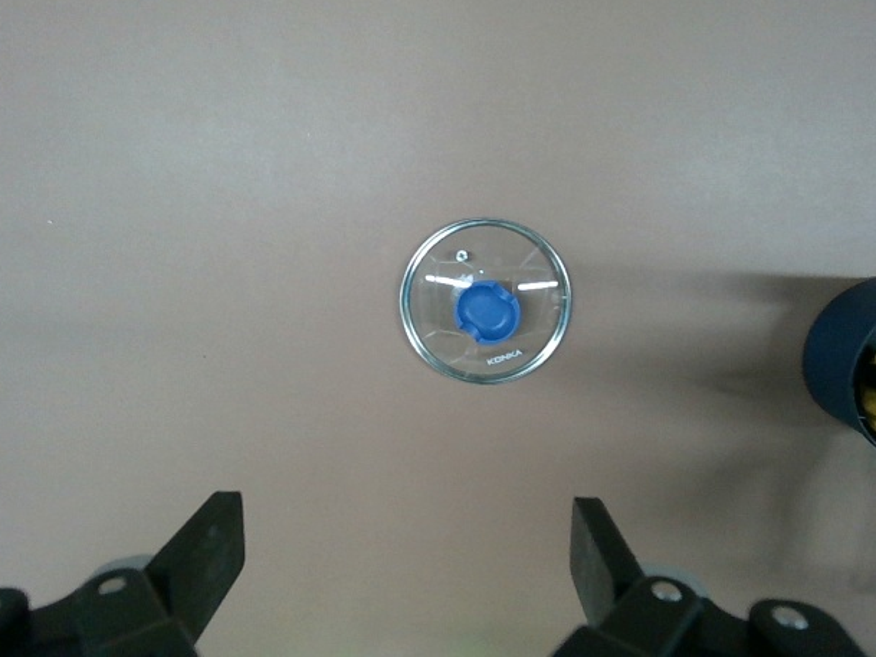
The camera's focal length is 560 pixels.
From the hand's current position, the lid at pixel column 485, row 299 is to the right.
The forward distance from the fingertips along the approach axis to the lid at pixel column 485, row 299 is 0.365 m.
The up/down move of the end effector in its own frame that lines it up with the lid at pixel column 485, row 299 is 0.048 m up.
